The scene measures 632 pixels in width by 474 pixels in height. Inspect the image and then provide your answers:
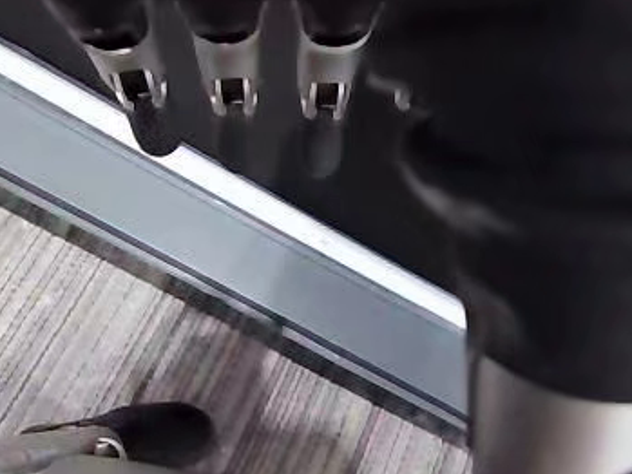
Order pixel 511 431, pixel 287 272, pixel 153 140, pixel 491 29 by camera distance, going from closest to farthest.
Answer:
pixel 491 29 → pixel 511 431 → pixel 153 140 → pixel 287 272

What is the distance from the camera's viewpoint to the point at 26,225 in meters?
0.554

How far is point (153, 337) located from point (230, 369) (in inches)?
3.40

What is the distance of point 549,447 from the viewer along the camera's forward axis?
79mm

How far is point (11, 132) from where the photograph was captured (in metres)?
0.448

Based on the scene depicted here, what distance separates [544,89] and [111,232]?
0.428m

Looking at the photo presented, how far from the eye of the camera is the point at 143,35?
13.4 centimetres

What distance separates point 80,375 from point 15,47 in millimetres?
295

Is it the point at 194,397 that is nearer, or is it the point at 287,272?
the point at 287,272

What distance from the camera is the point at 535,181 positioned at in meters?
0.063

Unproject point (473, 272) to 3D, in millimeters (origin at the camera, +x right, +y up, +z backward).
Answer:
(21, -5, -74)

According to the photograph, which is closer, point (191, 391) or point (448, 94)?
point (448, 94)

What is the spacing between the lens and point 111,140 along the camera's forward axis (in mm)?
460

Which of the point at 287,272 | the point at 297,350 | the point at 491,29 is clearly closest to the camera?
the point at 491,29

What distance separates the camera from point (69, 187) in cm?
44.4

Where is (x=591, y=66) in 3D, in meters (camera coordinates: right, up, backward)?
(0.026, 0.016, -0.055)

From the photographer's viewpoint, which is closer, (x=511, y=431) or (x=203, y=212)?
(x=511, y=431)

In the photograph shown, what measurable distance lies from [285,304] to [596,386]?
38.5cm

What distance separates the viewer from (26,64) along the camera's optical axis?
0.458m

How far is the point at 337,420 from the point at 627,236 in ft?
1.772

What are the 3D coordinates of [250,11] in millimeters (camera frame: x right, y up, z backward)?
(-15, 52, -133)

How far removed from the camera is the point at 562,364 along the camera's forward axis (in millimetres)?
73

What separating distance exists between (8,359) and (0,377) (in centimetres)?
1.8
